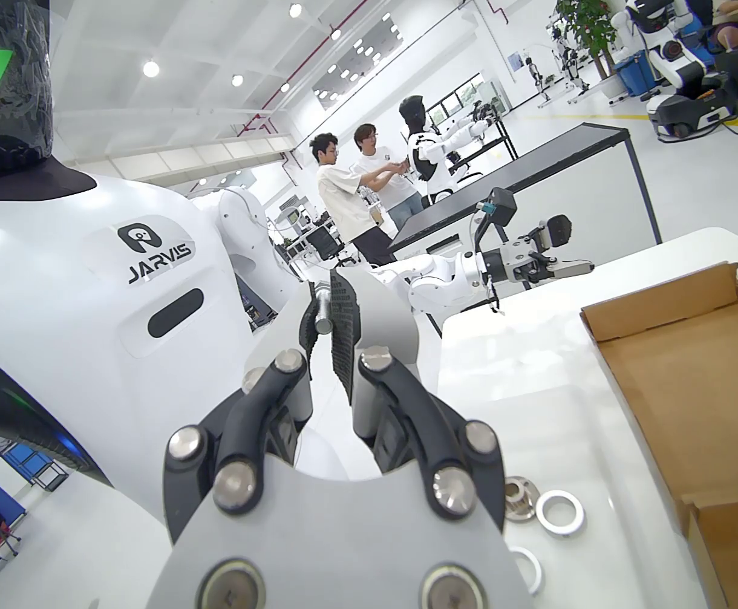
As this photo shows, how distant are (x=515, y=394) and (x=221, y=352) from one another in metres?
0.47

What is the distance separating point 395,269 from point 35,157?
0.51 m

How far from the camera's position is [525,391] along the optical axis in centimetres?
51.0

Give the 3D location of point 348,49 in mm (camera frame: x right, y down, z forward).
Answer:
(-405, -4957, 5244)

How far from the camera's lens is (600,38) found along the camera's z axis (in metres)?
3.52

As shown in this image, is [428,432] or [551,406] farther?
[551,406]

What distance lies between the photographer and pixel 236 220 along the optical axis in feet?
1.45

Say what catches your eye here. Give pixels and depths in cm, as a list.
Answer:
- small metal pin (322, 320): 11.7 cm

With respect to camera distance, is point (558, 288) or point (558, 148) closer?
point (558, 288)

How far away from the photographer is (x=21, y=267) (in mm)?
187

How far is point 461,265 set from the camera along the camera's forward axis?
1.691ft

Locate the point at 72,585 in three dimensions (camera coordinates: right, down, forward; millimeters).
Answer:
(-2100, 2026, 1747)

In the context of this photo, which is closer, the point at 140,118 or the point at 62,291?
the point at 62,291

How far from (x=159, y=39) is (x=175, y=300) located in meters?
4.80

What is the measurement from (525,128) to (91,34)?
18.842 ft

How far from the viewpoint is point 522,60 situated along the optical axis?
4.90 meters

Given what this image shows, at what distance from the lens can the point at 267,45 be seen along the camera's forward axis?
4.19 m

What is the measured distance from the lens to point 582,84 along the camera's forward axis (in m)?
4.28
